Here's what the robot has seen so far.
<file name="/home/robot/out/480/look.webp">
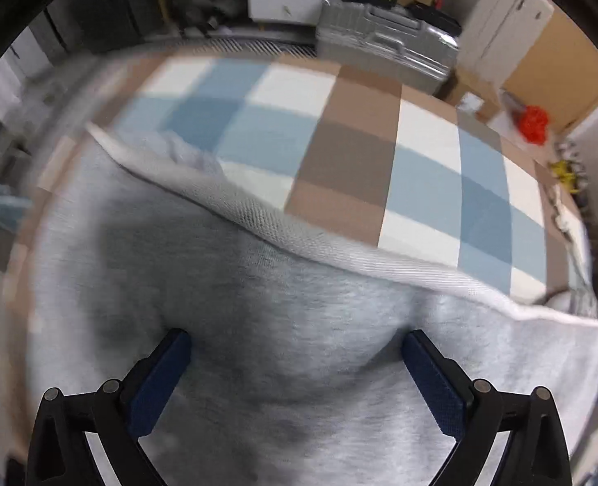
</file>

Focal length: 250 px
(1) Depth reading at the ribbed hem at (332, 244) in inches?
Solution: 4.7 inches.
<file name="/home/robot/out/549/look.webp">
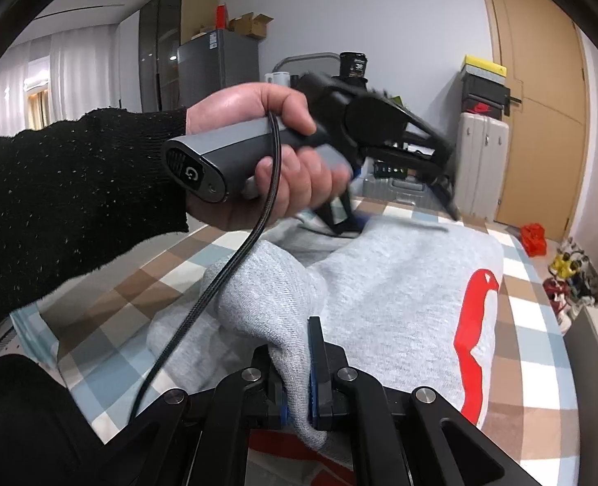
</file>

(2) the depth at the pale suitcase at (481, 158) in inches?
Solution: 40.2 inches.
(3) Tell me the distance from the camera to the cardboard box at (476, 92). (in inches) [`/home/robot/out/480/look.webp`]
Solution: 25.8 inches.
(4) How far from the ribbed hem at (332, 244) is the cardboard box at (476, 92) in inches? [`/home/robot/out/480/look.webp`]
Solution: 40.4 inches.
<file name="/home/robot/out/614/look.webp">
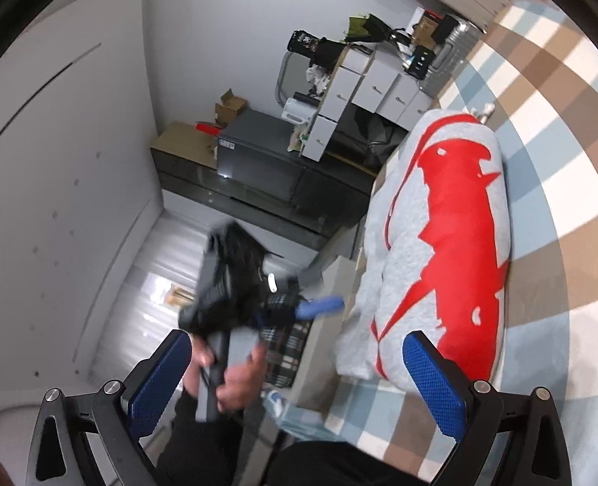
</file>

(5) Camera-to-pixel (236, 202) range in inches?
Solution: 108.7 inches.
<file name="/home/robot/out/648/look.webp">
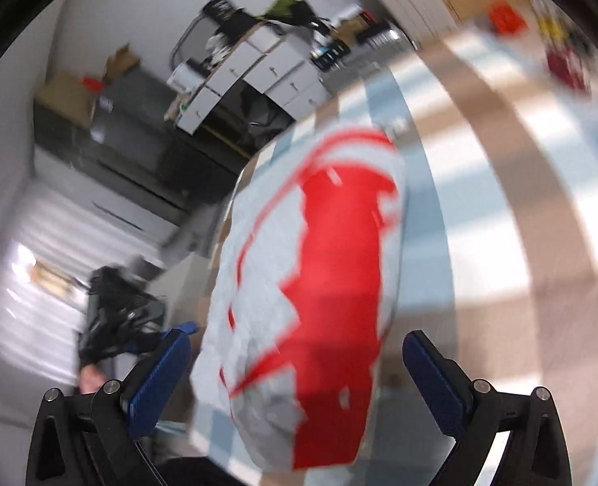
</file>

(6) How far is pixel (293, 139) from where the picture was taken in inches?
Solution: 19.9 inches.
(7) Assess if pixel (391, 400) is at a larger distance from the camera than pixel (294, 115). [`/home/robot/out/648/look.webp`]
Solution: Nope.
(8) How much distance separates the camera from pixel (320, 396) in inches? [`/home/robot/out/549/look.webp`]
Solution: 2.8 inches.
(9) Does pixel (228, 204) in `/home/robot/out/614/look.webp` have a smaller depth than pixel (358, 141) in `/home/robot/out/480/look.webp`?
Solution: Nope.
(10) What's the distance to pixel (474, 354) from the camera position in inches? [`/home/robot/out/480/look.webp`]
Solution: 4.3 inches.
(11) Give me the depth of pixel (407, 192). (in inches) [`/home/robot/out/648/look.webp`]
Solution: 9.5 inches.
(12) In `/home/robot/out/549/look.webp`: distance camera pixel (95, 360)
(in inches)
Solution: 7.8 inches.
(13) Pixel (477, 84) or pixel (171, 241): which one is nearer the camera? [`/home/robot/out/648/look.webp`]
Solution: Pixel (477, 84).
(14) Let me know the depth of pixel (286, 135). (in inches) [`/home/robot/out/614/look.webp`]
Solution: 79.6 inches.
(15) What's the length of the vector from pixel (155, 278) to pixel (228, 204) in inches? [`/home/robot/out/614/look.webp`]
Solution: 59.7 inches.
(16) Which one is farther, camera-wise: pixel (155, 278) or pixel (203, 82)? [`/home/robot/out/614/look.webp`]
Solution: Pixel (155, 278).
